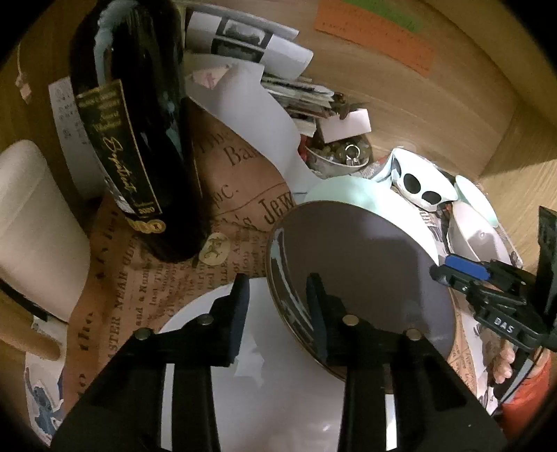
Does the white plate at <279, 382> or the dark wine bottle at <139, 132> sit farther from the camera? The white plate
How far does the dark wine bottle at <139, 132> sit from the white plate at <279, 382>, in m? 0.18 metres
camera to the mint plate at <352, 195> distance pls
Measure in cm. 27 centimetres
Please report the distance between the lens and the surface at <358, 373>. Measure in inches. 2 inches
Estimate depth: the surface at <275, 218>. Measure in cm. 20 centimetres
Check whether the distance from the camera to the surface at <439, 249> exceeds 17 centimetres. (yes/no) Yes
